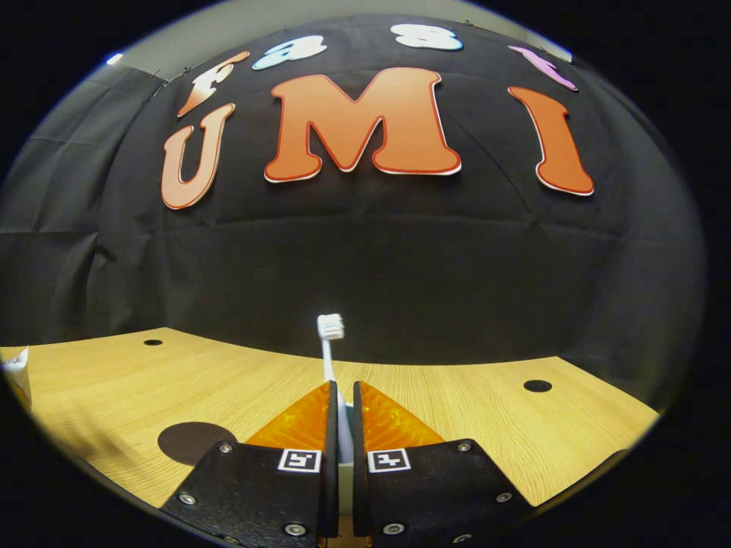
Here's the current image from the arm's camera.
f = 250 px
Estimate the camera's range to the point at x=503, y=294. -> 0.359 m
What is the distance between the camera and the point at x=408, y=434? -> 0.082 m
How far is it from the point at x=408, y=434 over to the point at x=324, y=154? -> 0.428 m
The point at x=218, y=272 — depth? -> 0.448 m
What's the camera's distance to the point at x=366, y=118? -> 0.338 m
